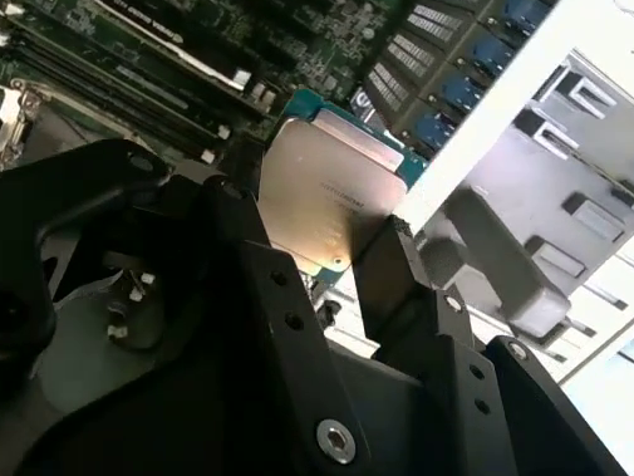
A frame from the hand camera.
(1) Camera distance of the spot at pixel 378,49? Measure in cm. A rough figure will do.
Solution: Roughly 32 centimetres.
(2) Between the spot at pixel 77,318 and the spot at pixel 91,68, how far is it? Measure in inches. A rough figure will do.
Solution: My estimate is 7 inches.
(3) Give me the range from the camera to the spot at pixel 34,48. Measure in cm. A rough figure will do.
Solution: 30 centimetres or so.
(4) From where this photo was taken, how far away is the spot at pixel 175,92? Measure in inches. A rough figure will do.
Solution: 13 inches, roughly.
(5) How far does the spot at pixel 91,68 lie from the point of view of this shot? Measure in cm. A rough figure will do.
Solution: About 31 centimetres.
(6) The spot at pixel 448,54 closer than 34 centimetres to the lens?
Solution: Yes.
